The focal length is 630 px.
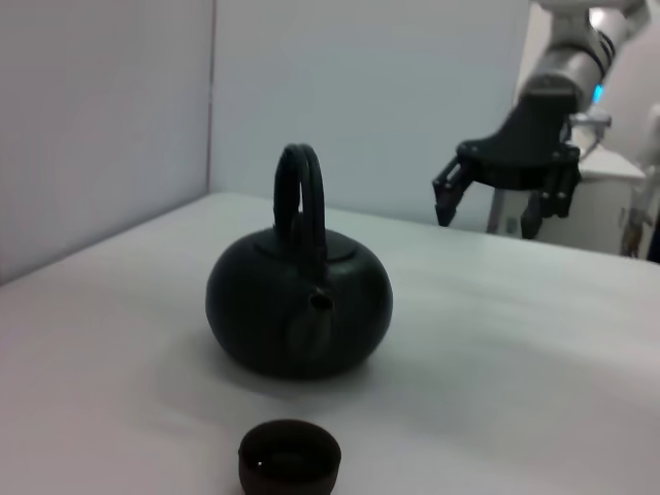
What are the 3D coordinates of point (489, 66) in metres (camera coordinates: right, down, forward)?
(0.201, -0.223, 0.766)

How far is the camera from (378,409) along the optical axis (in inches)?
16.00

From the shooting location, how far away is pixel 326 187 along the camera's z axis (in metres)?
0.87

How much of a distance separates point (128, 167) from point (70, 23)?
174 millimetres

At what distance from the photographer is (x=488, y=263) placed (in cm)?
70.3

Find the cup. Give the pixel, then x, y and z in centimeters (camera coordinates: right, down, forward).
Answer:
[290, 457], at (-1.7, 11.1, 33.6)

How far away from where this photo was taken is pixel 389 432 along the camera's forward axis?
0.38 metres

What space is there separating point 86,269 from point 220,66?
1.247 ft

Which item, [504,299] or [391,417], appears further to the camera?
[504,299]

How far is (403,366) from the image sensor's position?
463mm

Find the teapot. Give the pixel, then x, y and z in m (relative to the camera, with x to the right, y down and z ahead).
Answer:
[298, 305], at (-0.015, 0.035, 0.389)

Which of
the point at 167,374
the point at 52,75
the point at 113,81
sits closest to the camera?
the point at 167,374

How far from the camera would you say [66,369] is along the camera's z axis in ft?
1.39

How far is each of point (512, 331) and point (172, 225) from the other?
407 millimetres

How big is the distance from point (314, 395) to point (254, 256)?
0.10 meters

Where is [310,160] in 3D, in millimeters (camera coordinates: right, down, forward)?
(-8, -57, 399)

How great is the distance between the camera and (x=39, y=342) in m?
0.45

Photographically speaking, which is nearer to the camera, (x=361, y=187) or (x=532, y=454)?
(x=532, y=454)

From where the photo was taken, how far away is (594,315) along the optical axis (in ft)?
1.92
